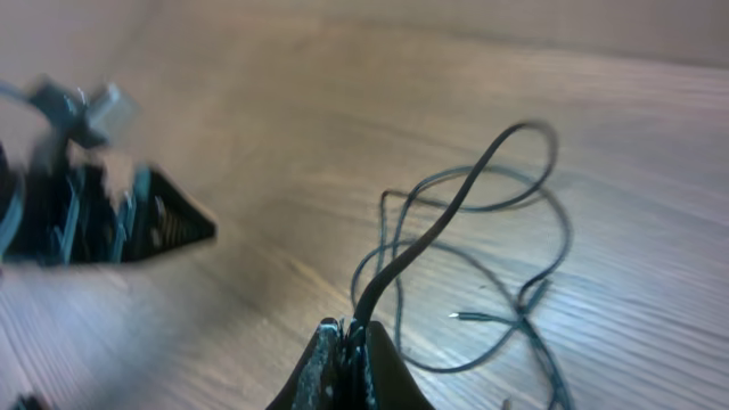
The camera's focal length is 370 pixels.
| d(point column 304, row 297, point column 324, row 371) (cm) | 39.1 |
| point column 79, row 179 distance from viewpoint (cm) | 23.2 |
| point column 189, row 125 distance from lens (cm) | 65.2 |
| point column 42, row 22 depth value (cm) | 72.6 |
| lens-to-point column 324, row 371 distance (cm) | 6.5 |
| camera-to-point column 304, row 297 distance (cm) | 44.3 |
